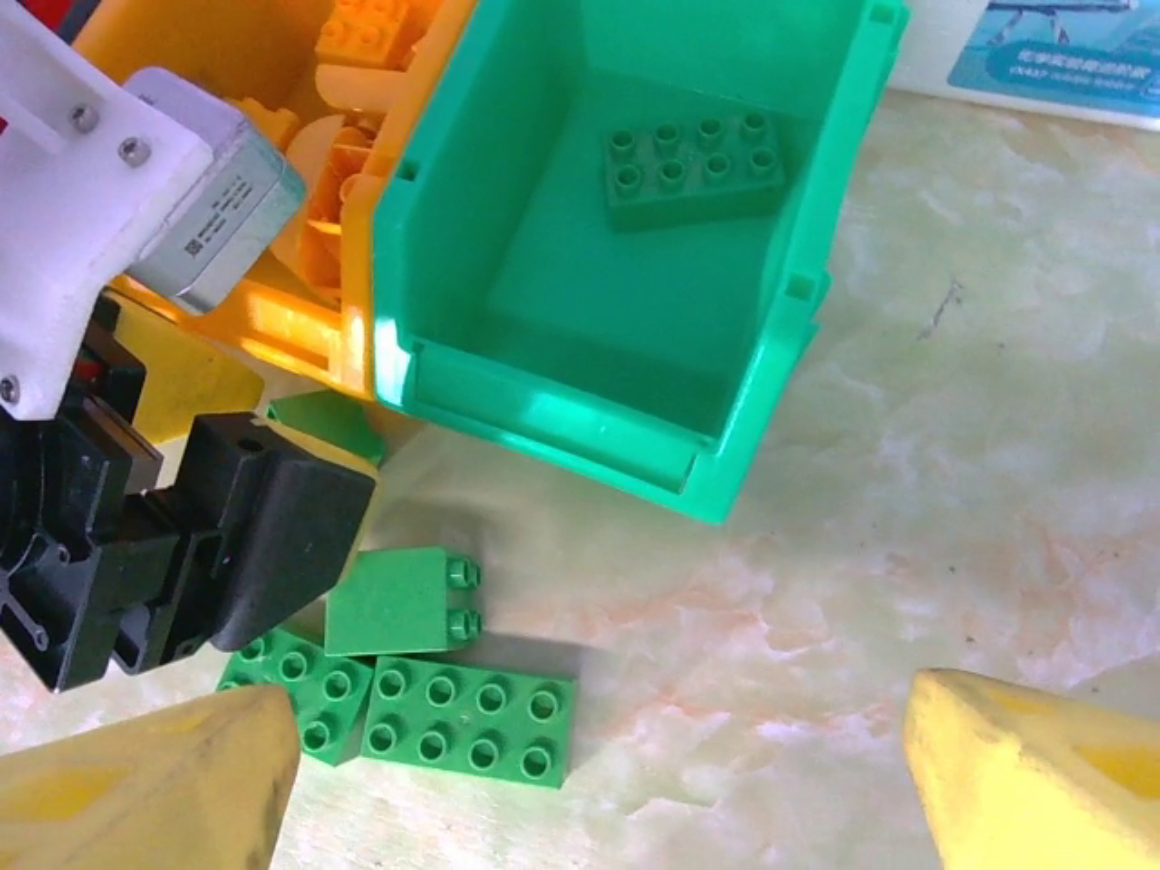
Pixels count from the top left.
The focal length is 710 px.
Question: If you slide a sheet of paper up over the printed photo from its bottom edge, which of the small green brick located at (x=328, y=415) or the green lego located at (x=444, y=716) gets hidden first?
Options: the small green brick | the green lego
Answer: the green lego

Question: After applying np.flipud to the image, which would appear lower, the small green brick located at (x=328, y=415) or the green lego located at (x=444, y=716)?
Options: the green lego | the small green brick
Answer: the small green brick

